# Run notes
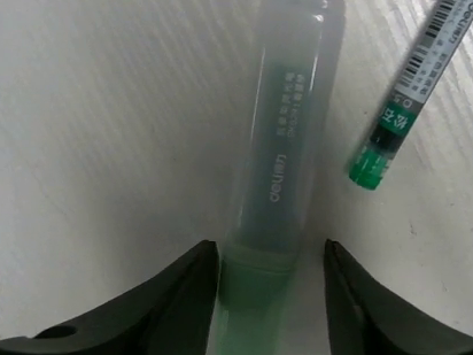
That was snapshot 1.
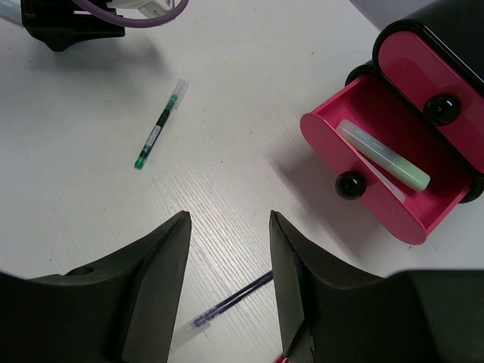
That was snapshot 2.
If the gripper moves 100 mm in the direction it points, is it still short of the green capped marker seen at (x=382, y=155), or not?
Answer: Yes
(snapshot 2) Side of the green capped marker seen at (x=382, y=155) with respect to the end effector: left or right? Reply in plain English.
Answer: That's right.
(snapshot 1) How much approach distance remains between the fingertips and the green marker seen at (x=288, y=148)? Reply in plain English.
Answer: Close to 13 mm.
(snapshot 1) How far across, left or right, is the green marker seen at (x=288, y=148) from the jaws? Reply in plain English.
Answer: 6 mm right, more or less.
